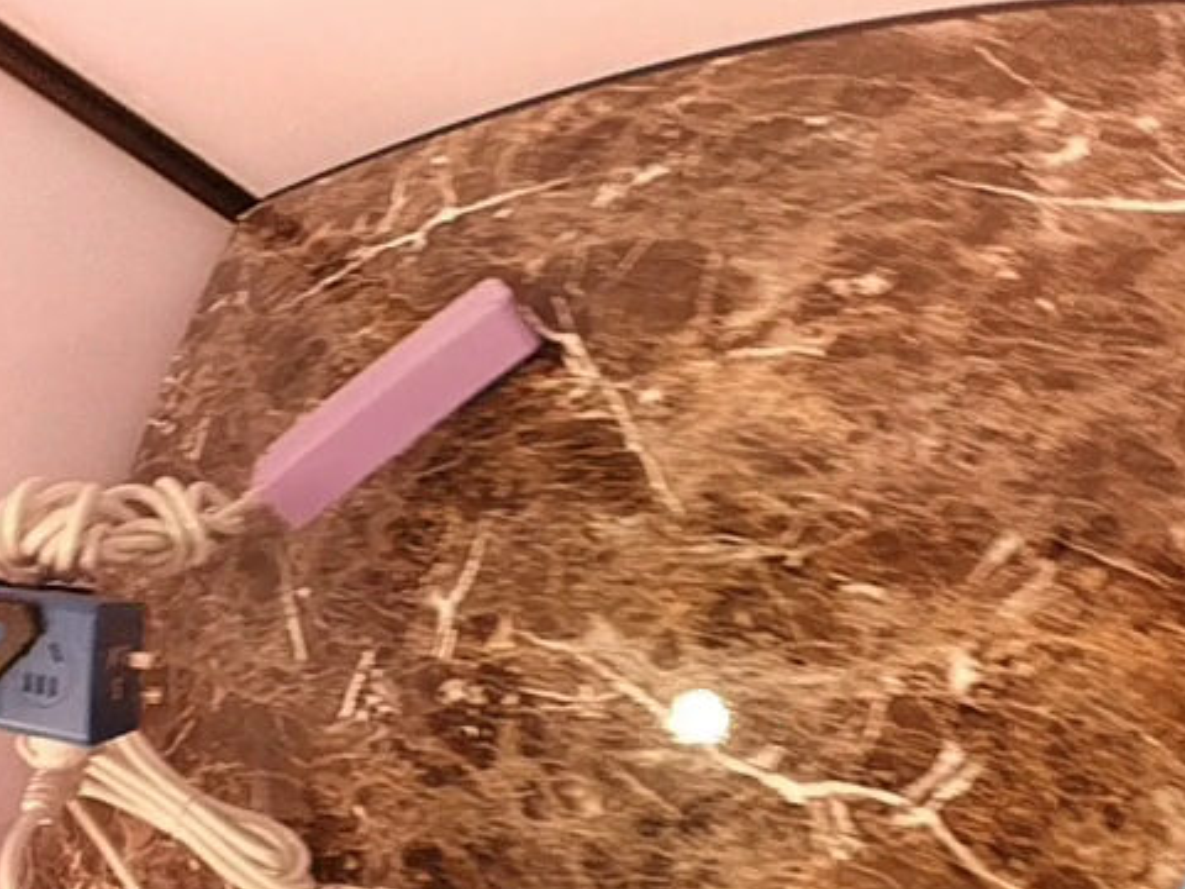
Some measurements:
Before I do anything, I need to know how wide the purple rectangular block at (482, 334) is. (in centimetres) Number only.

4.4

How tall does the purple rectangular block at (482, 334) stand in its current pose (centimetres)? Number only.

5.2

